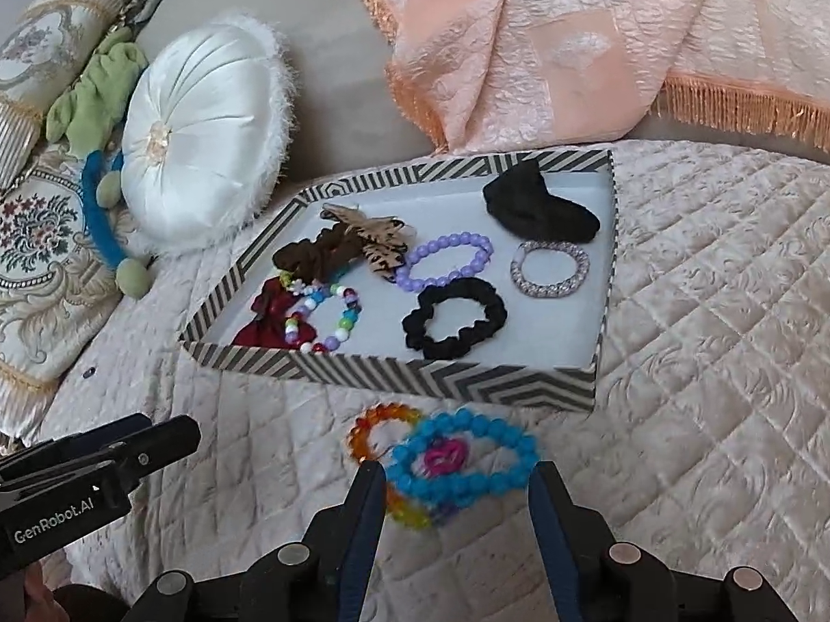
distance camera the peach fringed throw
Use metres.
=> approx. 0.314 m
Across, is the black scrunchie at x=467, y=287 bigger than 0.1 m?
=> no
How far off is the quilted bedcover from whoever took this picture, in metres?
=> approx. 0.161 m
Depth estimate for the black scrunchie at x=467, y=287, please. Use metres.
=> approx. 0.273 m
